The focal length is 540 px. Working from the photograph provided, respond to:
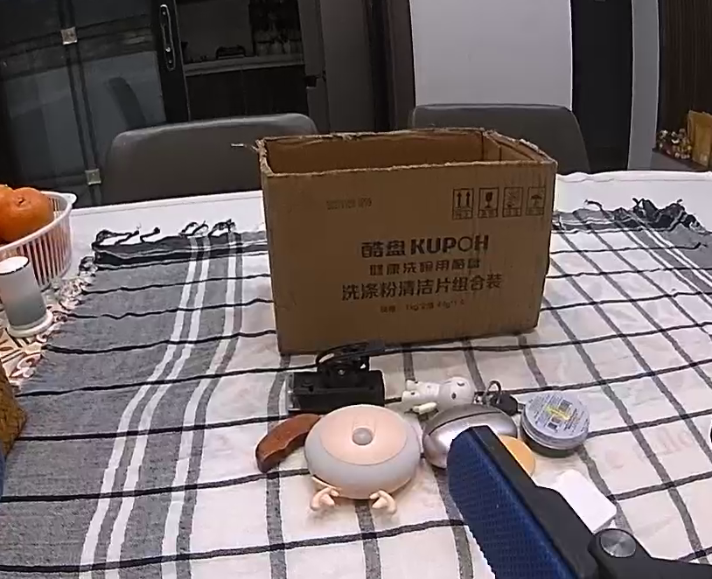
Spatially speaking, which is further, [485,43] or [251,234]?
[485,43]

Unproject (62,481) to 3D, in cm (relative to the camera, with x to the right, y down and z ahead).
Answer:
(-18.5, 12.9, 29.7)

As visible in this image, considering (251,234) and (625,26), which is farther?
(625,26)

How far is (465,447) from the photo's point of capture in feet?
0.360

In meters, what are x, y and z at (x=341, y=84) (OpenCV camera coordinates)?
(-0.028, -0.709, 1.784)

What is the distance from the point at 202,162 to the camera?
33.16 inches

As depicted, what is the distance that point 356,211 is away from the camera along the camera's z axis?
38.2cm

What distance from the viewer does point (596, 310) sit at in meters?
0.497

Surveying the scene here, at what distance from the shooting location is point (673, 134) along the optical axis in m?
2.479

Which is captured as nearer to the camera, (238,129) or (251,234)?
(251,234)

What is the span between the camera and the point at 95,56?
1472 millimetres

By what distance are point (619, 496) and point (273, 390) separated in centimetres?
26.1

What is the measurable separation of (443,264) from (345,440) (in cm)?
16.6

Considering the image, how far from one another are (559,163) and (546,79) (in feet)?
2.881

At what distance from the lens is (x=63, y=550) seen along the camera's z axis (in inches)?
9.82

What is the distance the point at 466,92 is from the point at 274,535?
1.610 metres

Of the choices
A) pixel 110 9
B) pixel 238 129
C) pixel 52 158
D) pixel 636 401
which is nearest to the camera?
pixel 636 401

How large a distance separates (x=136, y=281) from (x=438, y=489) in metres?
0.403

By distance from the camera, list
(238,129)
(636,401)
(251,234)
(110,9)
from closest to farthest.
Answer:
(636,401), (251,234), (238,129), (110,9)

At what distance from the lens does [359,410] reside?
330mm

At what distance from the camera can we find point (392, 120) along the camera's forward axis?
167.2 centimetres

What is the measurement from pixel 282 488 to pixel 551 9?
5.798ft

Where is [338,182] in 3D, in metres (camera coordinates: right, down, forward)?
(-0.011, -0.074, 0.371)
